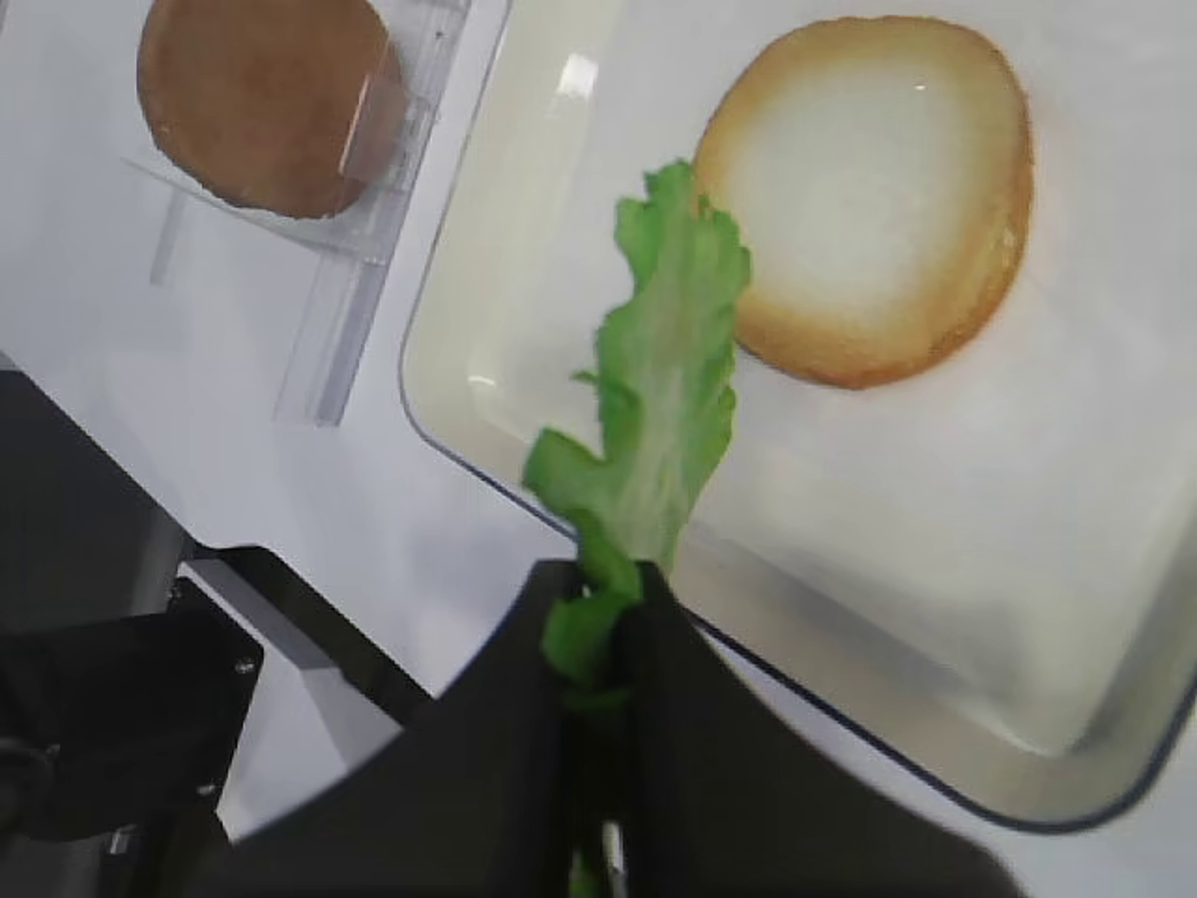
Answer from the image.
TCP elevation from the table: 14.6 centimetres
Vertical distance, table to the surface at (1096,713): 0.0 centimetres
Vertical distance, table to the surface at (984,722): 0.0 centimetres
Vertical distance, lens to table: 24.5 centimetres
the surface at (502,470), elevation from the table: 2.0 centimetres
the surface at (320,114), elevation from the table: 4.1 centimetres
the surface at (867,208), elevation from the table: 1.9 centimetres
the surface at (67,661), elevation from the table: 5.2 centimetres
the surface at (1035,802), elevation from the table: 2.1 centimetres
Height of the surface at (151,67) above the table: 9.8 centimetres
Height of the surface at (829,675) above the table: 1.7 centimetres
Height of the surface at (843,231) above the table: 1.9 centimetres
